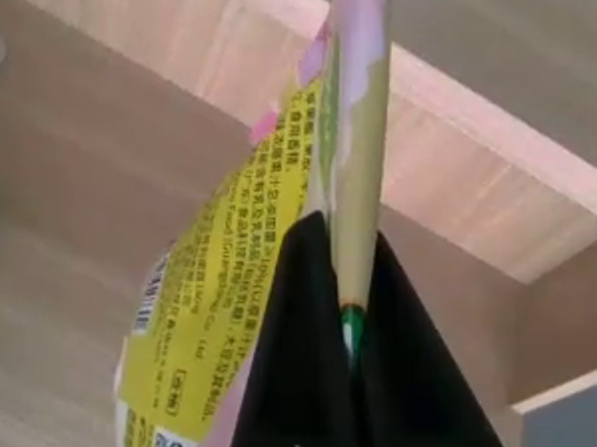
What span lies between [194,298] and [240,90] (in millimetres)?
462

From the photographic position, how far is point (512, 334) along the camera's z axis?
2.054 ft

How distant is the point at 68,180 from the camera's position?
51.4cm

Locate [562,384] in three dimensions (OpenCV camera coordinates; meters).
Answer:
(0.217, 0.133, 0.542)

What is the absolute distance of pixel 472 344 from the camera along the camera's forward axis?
1.972ft

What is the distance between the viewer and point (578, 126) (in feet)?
1.29

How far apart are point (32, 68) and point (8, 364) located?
25.3 centimetres

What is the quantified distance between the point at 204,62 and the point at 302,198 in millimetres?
478

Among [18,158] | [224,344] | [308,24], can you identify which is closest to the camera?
[224,344]

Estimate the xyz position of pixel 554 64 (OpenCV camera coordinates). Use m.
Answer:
(0.154, -0.095, 0.413)

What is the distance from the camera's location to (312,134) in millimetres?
126

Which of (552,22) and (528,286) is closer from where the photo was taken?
(552,22)

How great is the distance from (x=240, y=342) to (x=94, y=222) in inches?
15.86

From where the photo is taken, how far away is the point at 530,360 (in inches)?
23.34

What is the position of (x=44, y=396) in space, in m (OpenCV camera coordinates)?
(-0.171, 0.117, 0.432)

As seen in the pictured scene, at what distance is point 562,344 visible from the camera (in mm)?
567

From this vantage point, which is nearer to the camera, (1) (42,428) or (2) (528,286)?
(1) (42,428)

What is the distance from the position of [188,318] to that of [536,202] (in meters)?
0.49

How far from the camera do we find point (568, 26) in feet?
1.44

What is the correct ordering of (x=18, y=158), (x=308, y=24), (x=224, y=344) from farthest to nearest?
(x=18, y=158) → (x=308, y=24) → (x=224, y=344)

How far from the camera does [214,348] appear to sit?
135mm

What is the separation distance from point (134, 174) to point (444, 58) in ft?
0.90

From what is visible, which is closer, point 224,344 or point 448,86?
point 224,344
